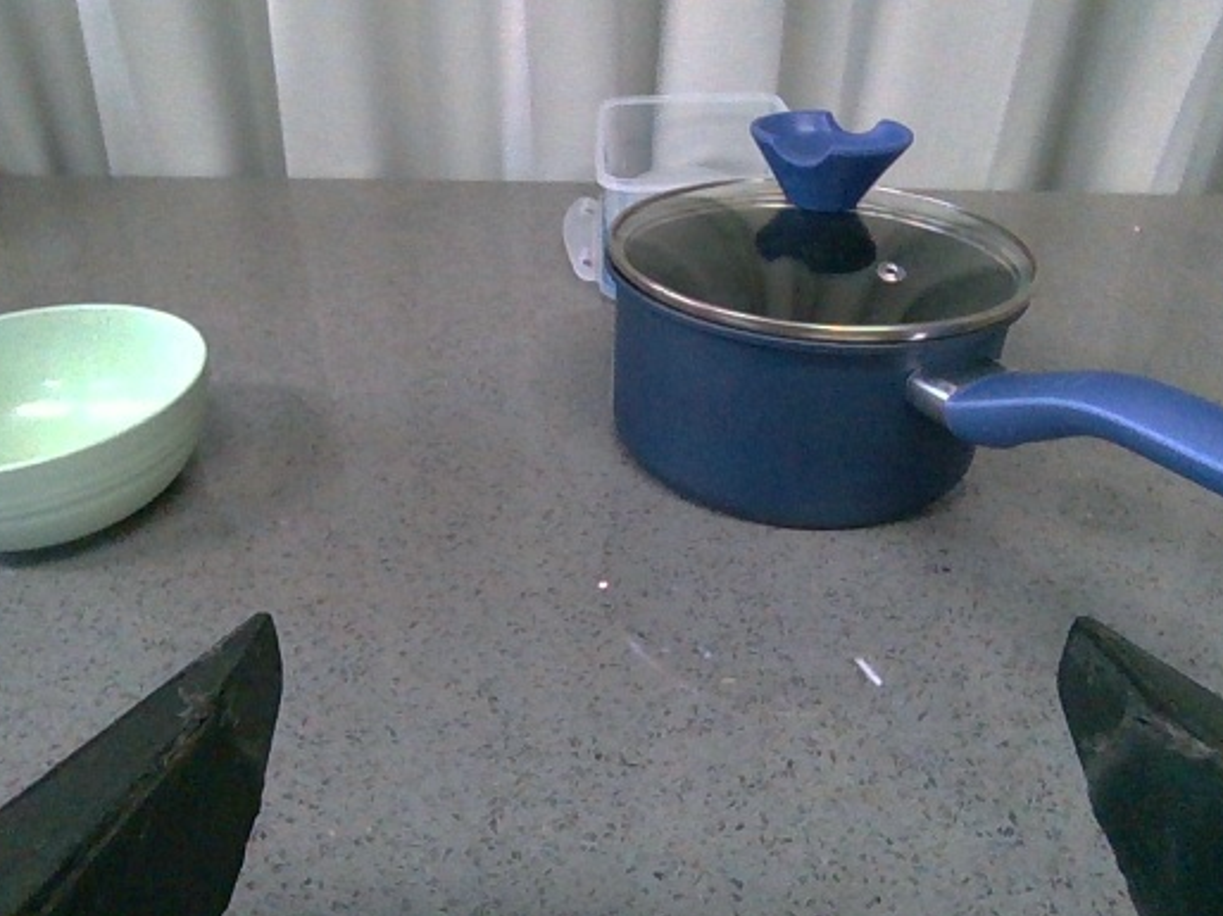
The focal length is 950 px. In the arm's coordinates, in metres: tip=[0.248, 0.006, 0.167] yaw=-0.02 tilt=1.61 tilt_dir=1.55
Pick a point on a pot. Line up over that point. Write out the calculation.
Pot: at (814, 379)
Where the gripper would land: below the picture
Offset right in the picture ≈ 0.073 m
Offset up in the picture ≈ 0.224 m
Picture right, in the arm's axes = (cos(yaw), sin(yaw)) = (cos(-0.02), sin(-0.02)) = (1.000, -0.020)
Picture up, in the arm's axes = (-sin(yaw), cos(yaw)) = (0.020, 1.000)
Move = offset right · picture right + offset up · picture up = 0.073 · (1.000, -0.020) + 0.224 · (0.020, 1.000) = (0.077, 0.223) m
New position = tip + move = (0.248, 0.006) + (0.077, 0.223) = (0.325, 0.229) m
Length of the move = √(0.077² + 0.223²) = 0.236 m
Lined up already (within 0.02 m)? 0.236 ≥ 0.02, so no
